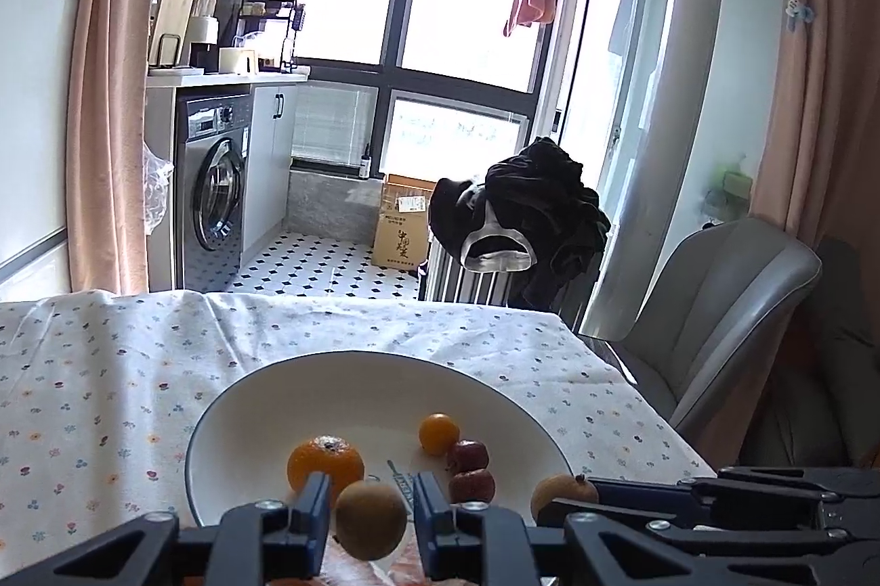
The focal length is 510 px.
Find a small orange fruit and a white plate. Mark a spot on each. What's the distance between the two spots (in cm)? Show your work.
Small orange fruit: at (438, 431), depth ~ 30.1 cm
White plate: at (270, 400), depth ~ 29.6 cm
Difference in the image plane ~ 10.2 cm
Depth difference = 30.1 - 29.6 = 0.5 cm
Distance = sqrt(difference in the image plane**2 + depth difference**2) = sqrt(10.2**2 + 0.5**2) = 10.2 cm
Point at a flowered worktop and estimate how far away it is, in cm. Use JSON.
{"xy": [7, 421], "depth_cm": 27.3}
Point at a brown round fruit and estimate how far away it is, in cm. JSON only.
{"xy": [371, 519], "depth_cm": 13.2}
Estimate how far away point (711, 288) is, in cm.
94.4
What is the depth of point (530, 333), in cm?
49.6
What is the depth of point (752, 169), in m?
0.959
